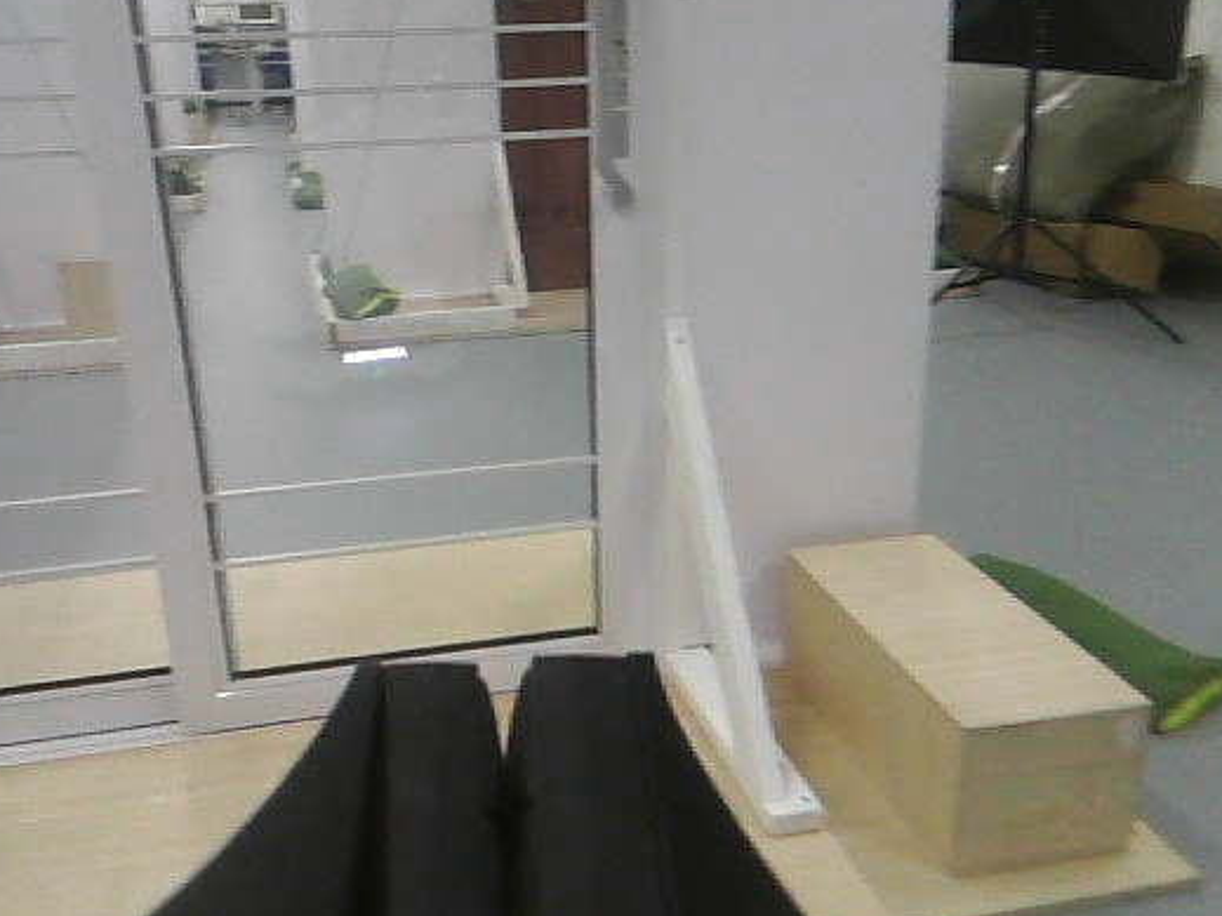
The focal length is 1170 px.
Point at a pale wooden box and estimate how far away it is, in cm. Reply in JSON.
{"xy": [1001, 740], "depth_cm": 136.4}
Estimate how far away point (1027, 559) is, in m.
2.33
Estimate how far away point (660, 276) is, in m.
1.57
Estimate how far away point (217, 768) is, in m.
1.61
